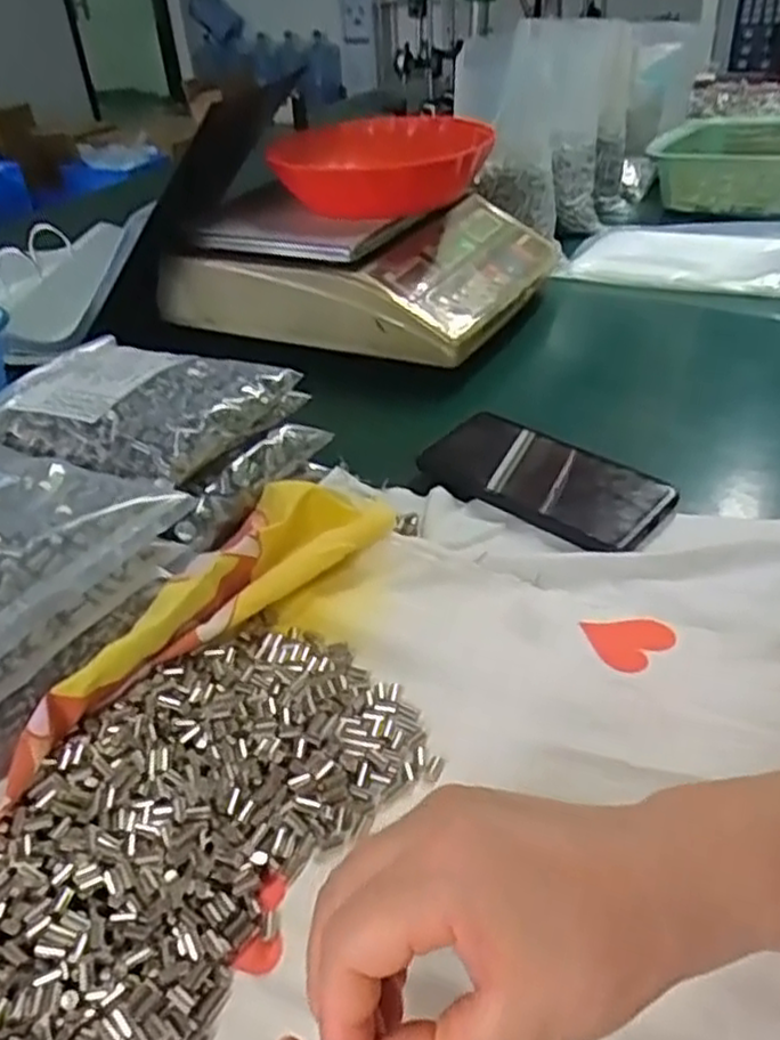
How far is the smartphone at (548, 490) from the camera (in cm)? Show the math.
Opposite edges: (438, 440), (656, 528)
Real size parallel to the image plane ≈ 15.6 cm
Apparent size = √((656 - 438)² + (528 - 440)²) = 235 px
Focal length ≈ 800 px
Distance = focal length × real size / apparent size = 800 × 15.6 / 235 = 53.1 cm
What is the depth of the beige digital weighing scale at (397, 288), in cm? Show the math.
Opposite edges: (164, 321), (552, 242)
Real size parallel to the image plane ≈ 38.9 cm
Apparent size = √((552 - 164)² + (321 - 242)²) = 396 px
Distance = focal length × real size / apparent size = 800 × 38.9 / 396 = 78.6 cm
